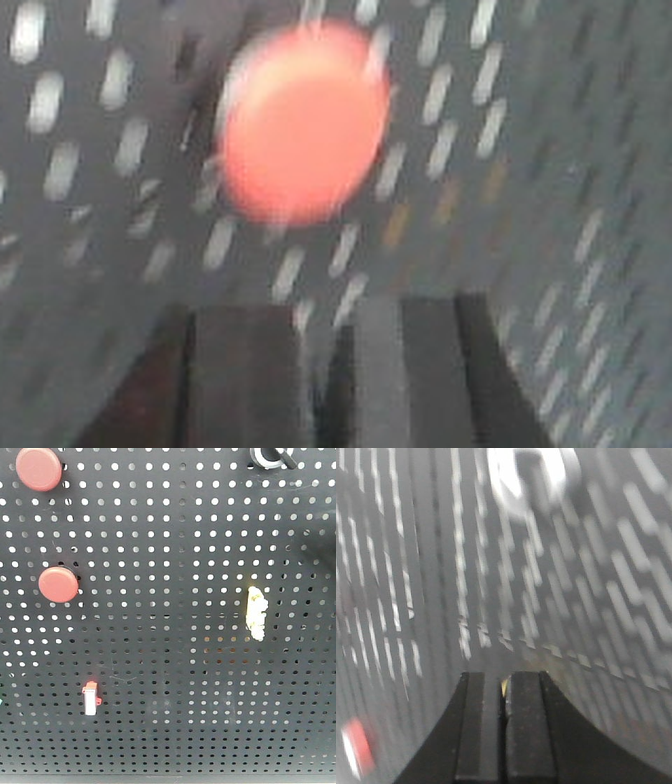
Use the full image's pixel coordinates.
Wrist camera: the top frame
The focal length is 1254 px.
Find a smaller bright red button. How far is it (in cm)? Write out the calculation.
Position in the image: (304, 118)
Endpoints: (214, 122), (388, 122)
Apparent size = 388 - 214 = 174 px
Real size ≈ 3.8 cm
Depth = focal length · real size / apparent size = 1254 · 3.8 / 174 = 27.4 cm
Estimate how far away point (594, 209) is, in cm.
34.8
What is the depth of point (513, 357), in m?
0.351
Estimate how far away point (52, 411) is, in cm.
27.4
